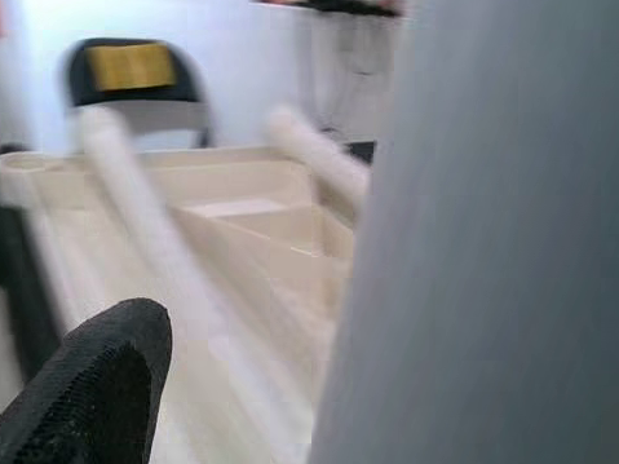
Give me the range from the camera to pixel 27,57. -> Approximately 0.821 meters.
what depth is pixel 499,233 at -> Approximately 0.052 meters.
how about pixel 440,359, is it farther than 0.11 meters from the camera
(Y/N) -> N.
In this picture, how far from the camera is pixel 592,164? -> Approximately 0.040 meters.
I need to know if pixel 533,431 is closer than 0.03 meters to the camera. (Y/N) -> N.
